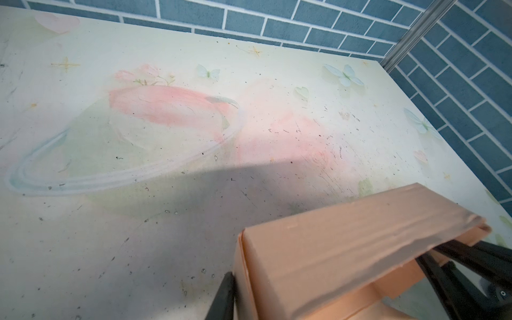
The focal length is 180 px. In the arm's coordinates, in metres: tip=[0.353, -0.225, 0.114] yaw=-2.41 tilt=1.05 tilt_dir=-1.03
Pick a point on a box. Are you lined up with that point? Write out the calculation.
Box: pixel (320, 262)
Where the gripper would land, going straight down: (218, 280)
Error right in the image ≈ 0.019 m
Error up in the image ≈ 0.002 m
Image right, in the arm's axes = (cos(yaw), sin(yaw)) = (cos(-2.41), sin(-2.41)) = (-0.744, -0.668)
Image up, in the arm's axes = (-sin(yaw), cos(yaw)) = (0.668, -0.744)
Move = error right × image right + error up × image up = 0.019 × (-0.744, -0.668) + 0.002 × (0.668, -0.744) = (-0.013, -0.014) m
Goal = tip + move = (0.353, -0.225) + (-0.013, -0.014) = (0.340, -0.239) m
Distance to move = √((-0.013)² + (-0.014)²) = 0.019 m
Lined up (within 0.02 m)? 0.019 < 0.02, so yes
